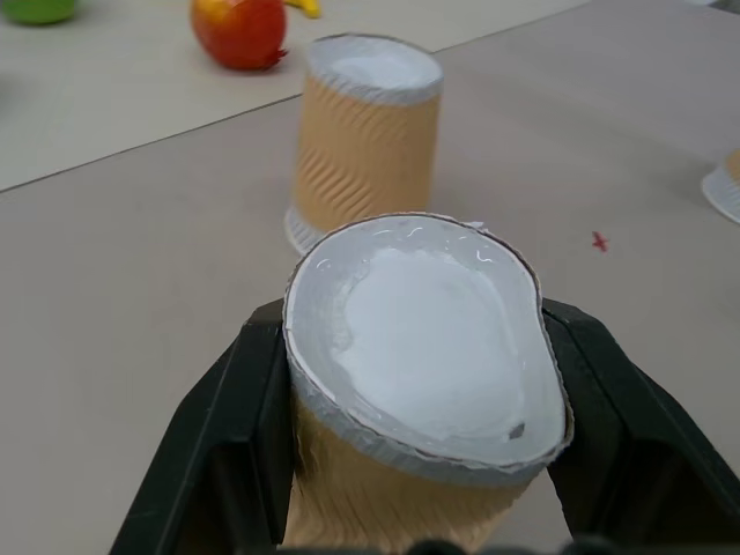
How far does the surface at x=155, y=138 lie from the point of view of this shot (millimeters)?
267 mm.
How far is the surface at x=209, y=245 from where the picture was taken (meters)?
I'd say 0.216 m.
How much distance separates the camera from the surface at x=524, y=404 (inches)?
I'd estimate 2.7 in.
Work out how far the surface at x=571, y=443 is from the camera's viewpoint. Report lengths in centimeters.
Around 6.8 cm.
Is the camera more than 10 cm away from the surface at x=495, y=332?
no
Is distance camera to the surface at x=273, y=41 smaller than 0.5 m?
yes
